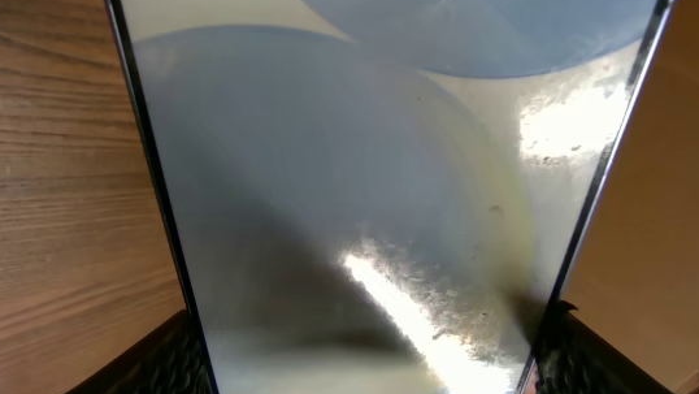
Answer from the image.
Check whether the distance from the camera to the point at (264, 336) exceeds 9 in. (yes/no)
=> No.
How far is the point at (493, 118) from where the picture was taken? No need to be exact. Answer in a sentence.
=> The depth at the point at (493, 118) is 3 in.
Judging by depth only, is the point at (560, 42) nearer to the viewer than the point at (387, 333)? (yes/no)
=> Yes.
What's the 3D distance the point at (473, 12) to the point at (159, 0)? No need to be exact. Answer in a sentence.
=> The point at (473, 12) and the point at (159, 0) sit about 2 in from each other.
Roughly how far is the point at (493, 118) from the point at (122, 198) in the actual scene? No need to be exact. Answer in a sentence.
=> The estimated distance from the point at (122, 198) to the point at (493, 118) is 10 in.
Distance of the point at (122, 198) from the lens? No need to be exact. Answer in a sentence.
=> The point at (122, 198) has a depth from the camera of 10 in.
